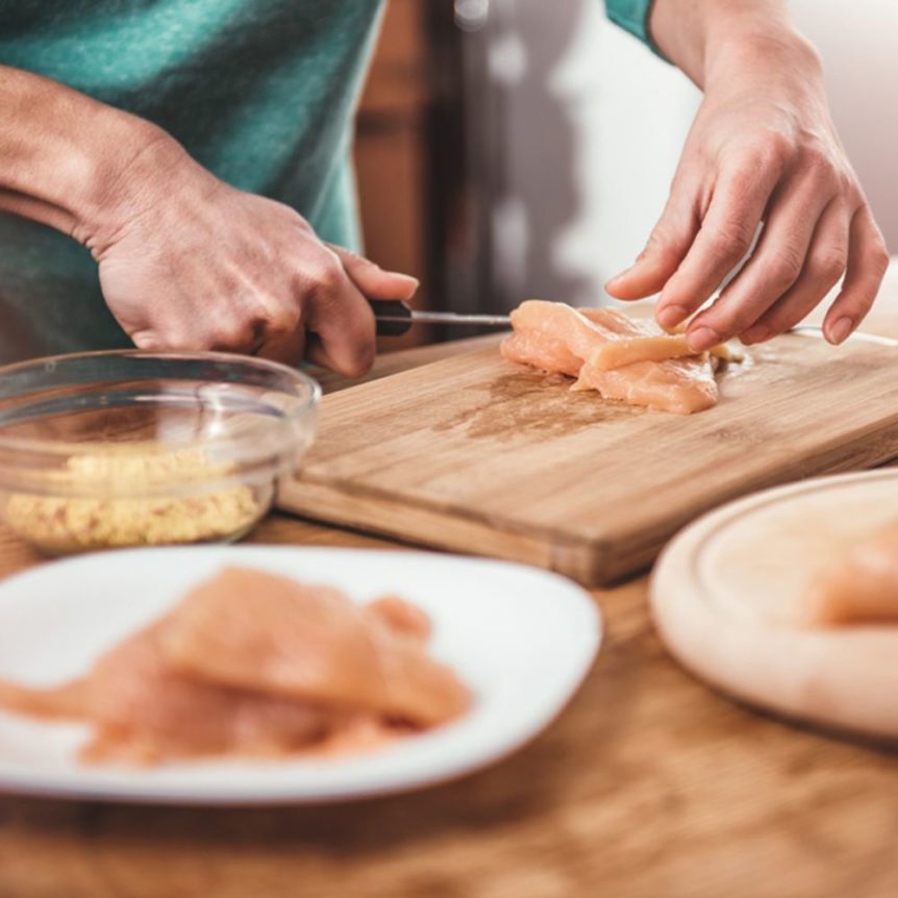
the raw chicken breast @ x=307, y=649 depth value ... 67.8 centimeters
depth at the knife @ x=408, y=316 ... 108.7 centimeters
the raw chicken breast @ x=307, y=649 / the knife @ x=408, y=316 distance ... 43.6 centimeters
